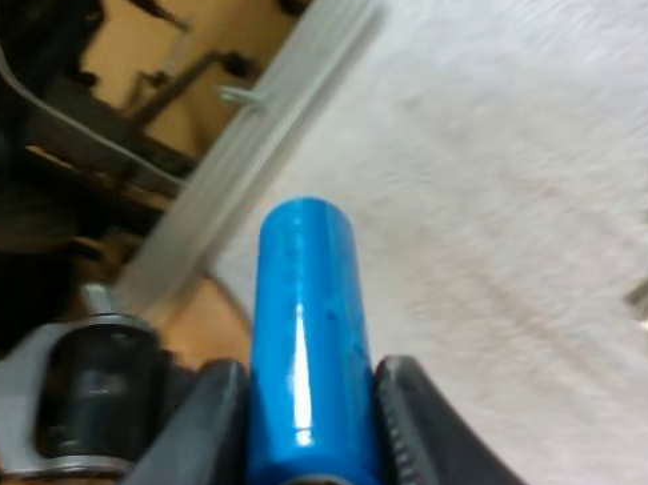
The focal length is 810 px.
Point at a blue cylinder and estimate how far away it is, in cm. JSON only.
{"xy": [311, 429], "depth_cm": 8.4}
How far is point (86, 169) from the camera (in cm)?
171.9
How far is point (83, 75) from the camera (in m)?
1.786
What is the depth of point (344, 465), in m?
0.080
